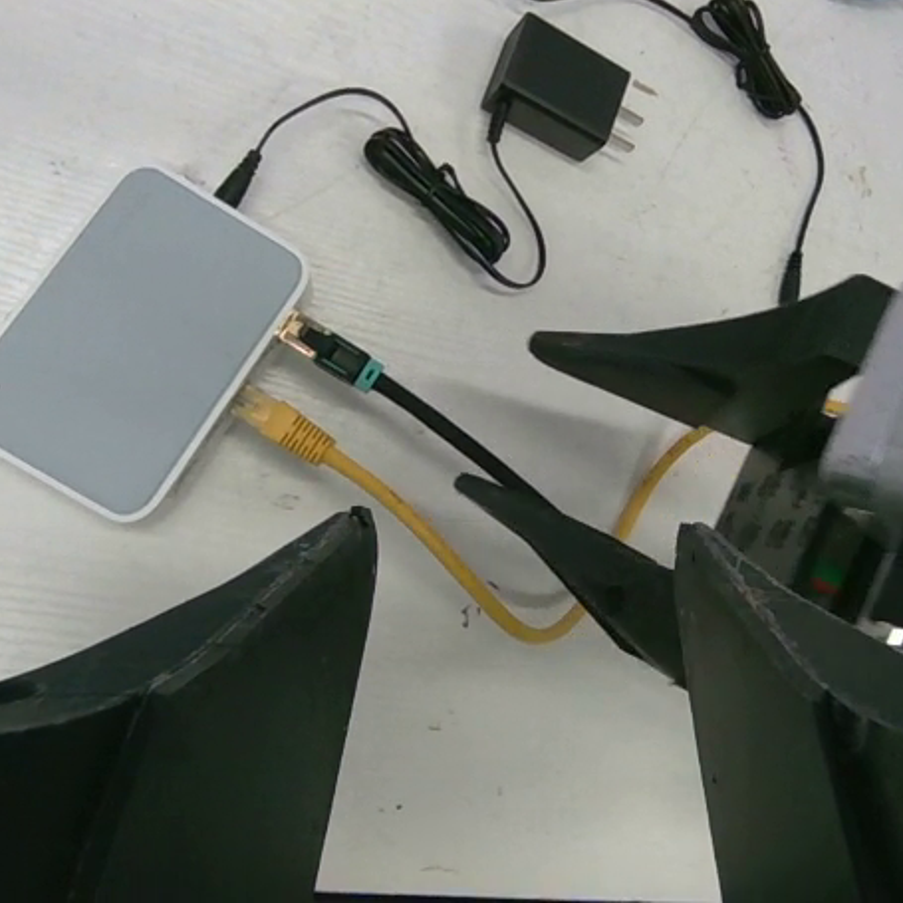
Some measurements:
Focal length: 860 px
Project the fingertip-to-black adapter @ (558, 84) vector onto the approach axis: how long is it? Use metres.
0.234 m.
how far sideways is the black adapter @ (558, 84) from the tool tip
Use metres.
Right by 0.005 m.
